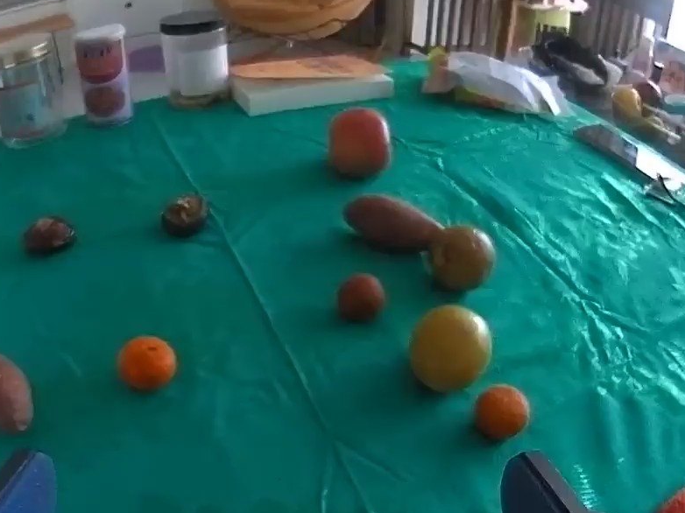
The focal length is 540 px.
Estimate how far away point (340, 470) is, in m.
0.277
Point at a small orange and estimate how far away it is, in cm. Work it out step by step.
Position in the image: (143, 361)
Edge pixels: (117, 363), (176, 363)
Span in the image = 176 − 117 = 59 px
Real span ≈ 3.5 cm
Depth = focal length × real span / span in the image = 540 × 3.5 / 59 = 32.0 cm
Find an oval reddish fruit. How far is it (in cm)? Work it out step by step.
Position in the image: (362, 152)
Edge pixels: (328, 143), (390, 143)
Span in the image = 390 − 328 = 62 px
Real span ≈ 5.7 cm
Depth = focal length × real span / span in the image = 540 × 5.7 / 62 = 49.6 cm
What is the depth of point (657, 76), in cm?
92.8
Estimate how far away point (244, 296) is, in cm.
38.3
